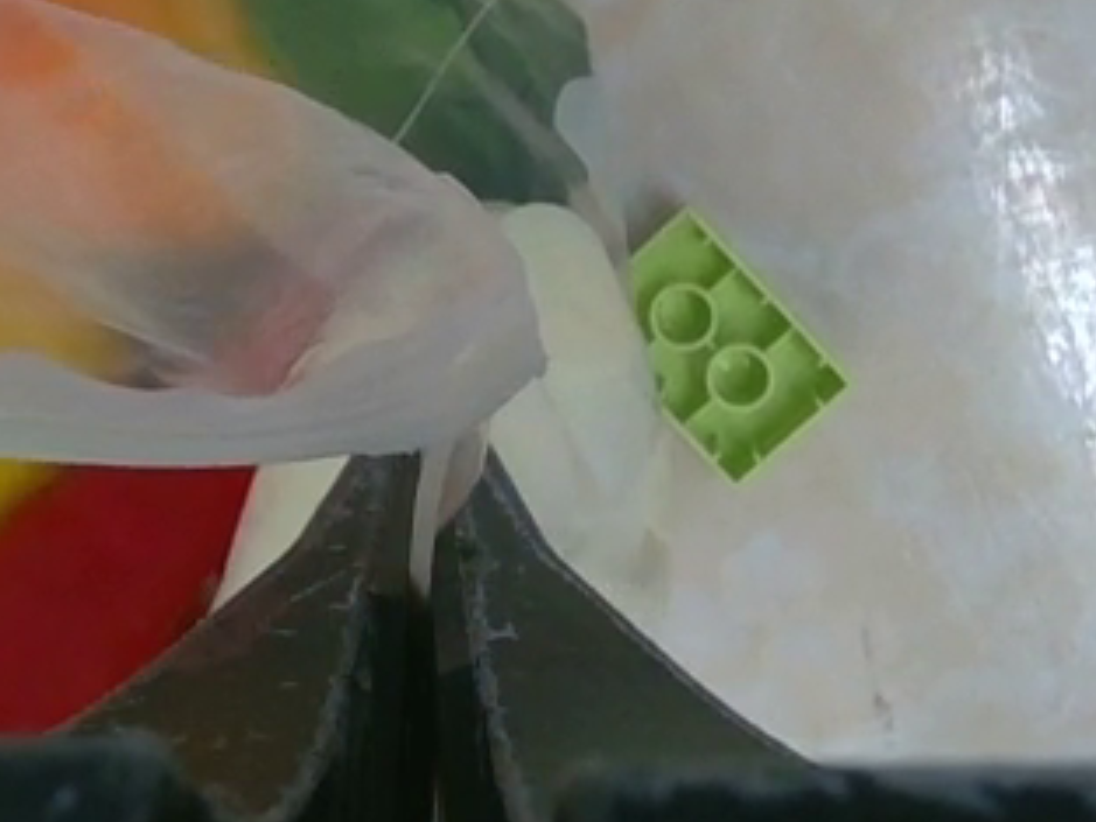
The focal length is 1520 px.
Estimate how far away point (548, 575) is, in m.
0.103
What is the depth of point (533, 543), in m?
0.109
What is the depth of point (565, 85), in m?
0.318
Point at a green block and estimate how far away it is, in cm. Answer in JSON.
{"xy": [730, 337], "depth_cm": 30.2}
